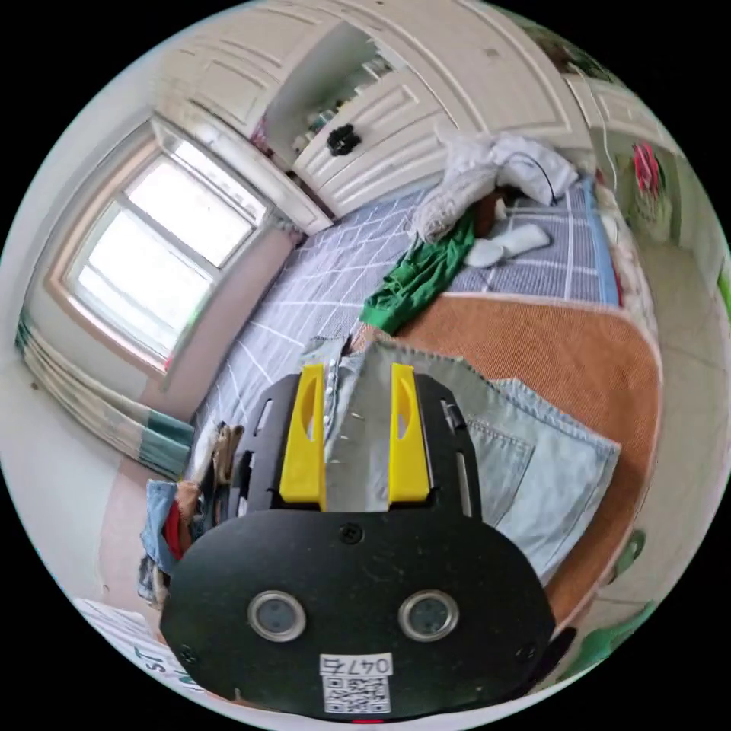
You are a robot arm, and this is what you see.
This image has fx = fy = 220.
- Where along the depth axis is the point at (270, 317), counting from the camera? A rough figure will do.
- 1.7 metres
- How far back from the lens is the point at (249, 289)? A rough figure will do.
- 2.2 metres
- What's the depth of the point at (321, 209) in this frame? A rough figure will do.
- 1.7 metres
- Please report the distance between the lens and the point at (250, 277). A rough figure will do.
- 2.2 metres
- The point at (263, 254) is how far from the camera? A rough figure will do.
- 2.2 metres
